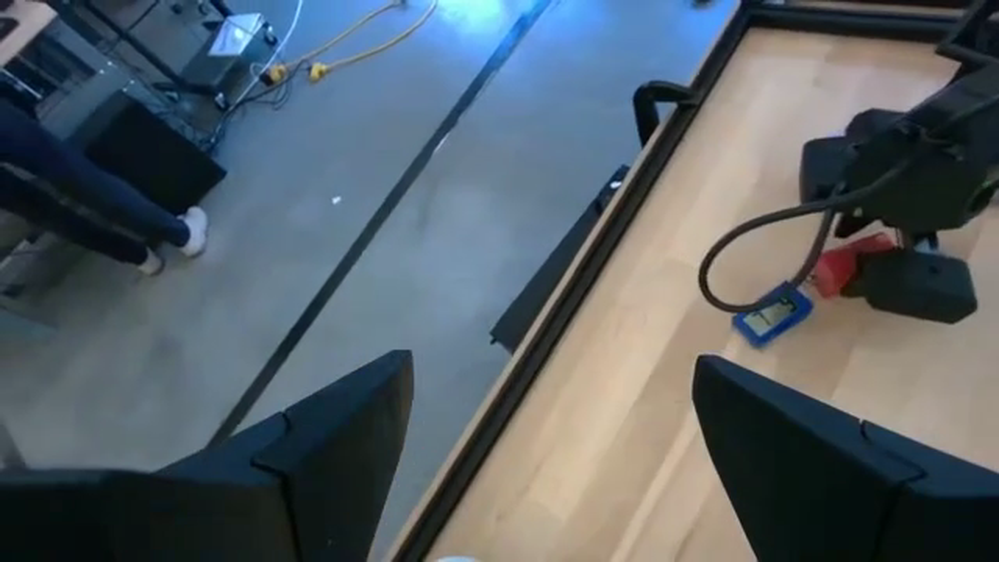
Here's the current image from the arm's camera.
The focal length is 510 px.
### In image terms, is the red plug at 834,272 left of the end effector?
Nope.

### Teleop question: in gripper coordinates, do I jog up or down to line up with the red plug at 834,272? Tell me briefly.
It's down in the gripper's frame.

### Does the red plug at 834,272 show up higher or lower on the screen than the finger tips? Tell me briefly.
In the picture, the red plug at 834,272 appears higher than the finger tips.

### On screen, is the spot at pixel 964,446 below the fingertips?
Yep.

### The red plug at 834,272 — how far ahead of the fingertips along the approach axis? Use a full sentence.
Along the gripper's pointing direction, the red plug at 834,272 lies ahead of the fingertips by 30.9 cm.

